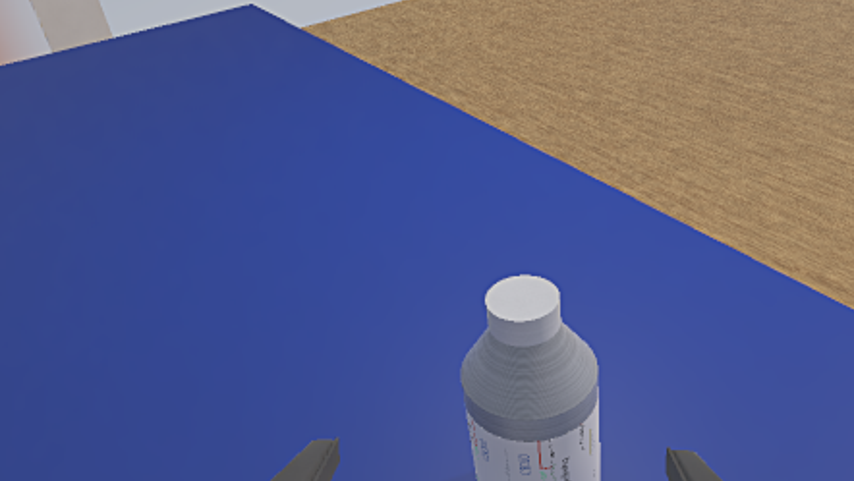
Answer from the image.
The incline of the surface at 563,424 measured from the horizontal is 89 degrees.
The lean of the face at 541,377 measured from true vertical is 34 degrees.
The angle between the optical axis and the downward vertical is 58 degrees.
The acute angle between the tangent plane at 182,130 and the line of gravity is 90 degrees.
